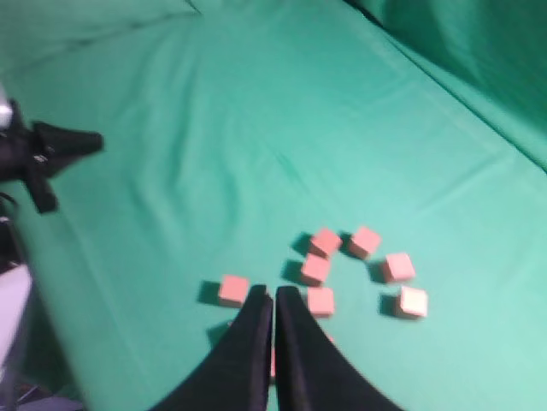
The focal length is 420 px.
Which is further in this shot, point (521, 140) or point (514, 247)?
point (521, 140)

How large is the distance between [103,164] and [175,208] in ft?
0.478

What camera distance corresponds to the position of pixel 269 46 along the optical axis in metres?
0.853

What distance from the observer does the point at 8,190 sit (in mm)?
625

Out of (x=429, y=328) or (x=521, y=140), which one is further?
(x=521, y=140)

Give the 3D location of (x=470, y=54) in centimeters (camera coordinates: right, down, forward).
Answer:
(35.9, -25.0, 77.9)

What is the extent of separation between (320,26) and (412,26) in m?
0.186

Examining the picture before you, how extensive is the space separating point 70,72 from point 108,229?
363 millimetres

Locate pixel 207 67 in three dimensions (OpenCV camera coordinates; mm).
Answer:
(-131, -235, 807)

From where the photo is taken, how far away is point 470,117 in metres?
0.753

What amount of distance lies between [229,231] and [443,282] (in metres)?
0.299

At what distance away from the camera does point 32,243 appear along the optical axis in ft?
1.885

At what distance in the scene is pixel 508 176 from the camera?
67.9 centimetres

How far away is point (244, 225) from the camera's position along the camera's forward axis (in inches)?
23.70

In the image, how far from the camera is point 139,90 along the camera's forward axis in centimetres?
76.1

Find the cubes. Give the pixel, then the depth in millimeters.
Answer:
(315, 271), 534 millimeters

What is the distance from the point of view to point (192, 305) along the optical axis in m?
0.531

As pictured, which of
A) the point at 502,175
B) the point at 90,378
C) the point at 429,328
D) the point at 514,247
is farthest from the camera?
the point at 502,175
